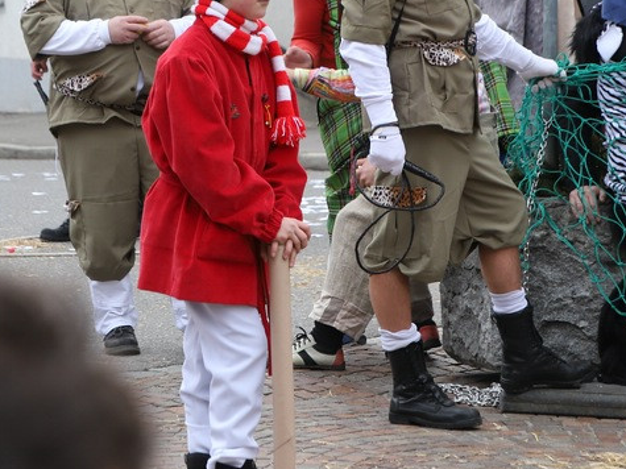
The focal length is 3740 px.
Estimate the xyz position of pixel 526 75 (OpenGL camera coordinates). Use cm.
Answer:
(77, 58, -1355)

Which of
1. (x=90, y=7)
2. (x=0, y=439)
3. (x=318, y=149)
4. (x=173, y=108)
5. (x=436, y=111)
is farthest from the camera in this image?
(x=318, y=149)

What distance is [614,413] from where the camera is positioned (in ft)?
43.5

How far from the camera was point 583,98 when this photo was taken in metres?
13.6

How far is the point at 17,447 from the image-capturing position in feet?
6.85

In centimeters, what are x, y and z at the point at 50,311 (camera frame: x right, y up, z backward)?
(-16, -5, -226)

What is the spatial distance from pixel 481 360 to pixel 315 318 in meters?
0.88

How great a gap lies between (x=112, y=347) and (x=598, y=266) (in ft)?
8.28

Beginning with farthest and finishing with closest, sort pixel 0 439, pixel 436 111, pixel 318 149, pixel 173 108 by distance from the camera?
1. pixel 318 149
2. pixel 436 111
3. pixel 173 108
4. pixel 0 439

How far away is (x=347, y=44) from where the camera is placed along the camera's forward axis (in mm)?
12388

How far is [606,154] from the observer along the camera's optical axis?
13625 millimetres

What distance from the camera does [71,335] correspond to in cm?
224

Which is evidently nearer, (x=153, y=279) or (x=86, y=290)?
(x=153, y=279)

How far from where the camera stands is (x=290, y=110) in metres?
10.7

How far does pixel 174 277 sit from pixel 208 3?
2.50 feet

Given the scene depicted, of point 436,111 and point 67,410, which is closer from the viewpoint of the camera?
point 67,410

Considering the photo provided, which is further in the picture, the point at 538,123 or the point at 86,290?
the point at 86,290

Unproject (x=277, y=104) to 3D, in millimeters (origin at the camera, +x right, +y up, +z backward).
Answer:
(-101, 370, -10641)

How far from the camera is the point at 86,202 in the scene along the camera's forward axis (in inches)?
593

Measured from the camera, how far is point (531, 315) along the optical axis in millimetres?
13374

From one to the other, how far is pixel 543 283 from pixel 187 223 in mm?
3723

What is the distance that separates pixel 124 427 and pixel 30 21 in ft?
41.9

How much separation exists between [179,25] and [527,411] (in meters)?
2.66
